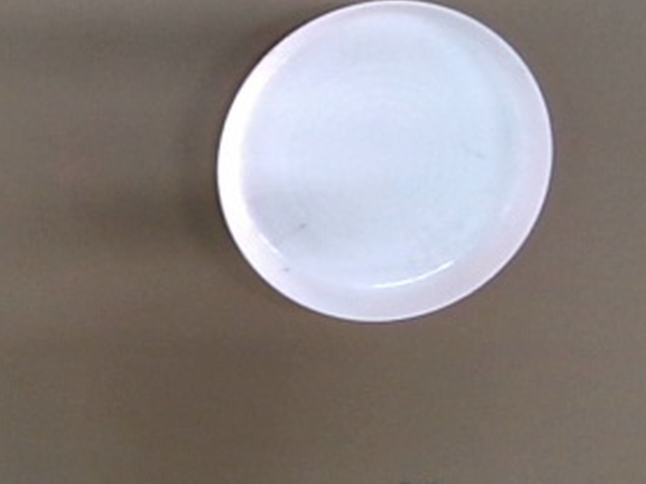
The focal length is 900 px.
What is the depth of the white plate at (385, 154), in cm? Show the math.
Real size ≈ 18.4 cm
Edges: (218, 160), (549, 160)
Size in the image = 549 − 218 = 331 px
Depth = focal length × real size / size in the image = 900 × 18.4 / 331 = 50.0 cm
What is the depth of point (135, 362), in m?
0.545
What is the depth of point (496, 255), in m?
0.514
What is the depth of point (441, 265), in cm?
52.8
